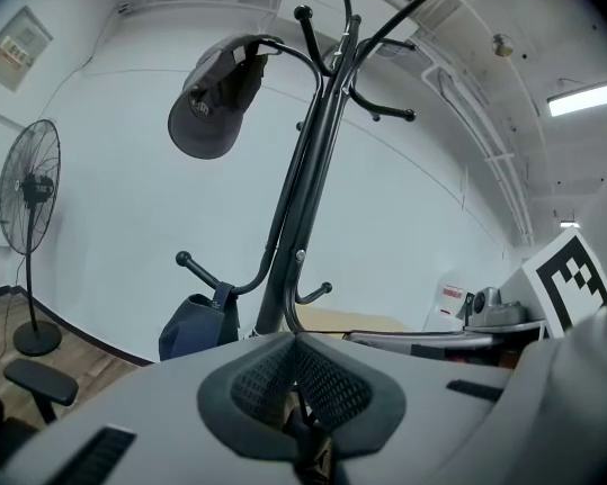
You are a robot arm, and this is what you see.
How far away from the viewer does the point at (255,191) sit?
The point at (255,191) lies at roughly 1.030 m from the camera.

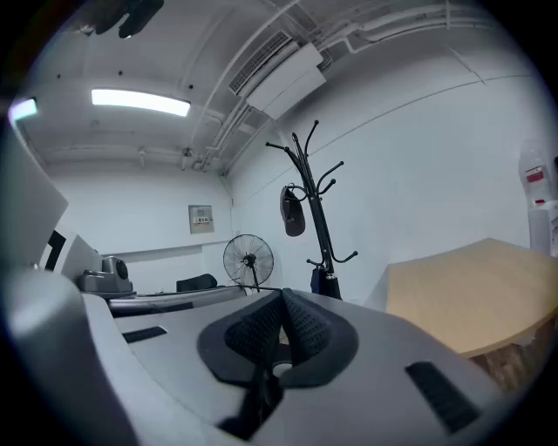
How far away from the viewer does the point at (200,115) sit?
The point at (200,115) lies at roughly 1.445 m from the camera.

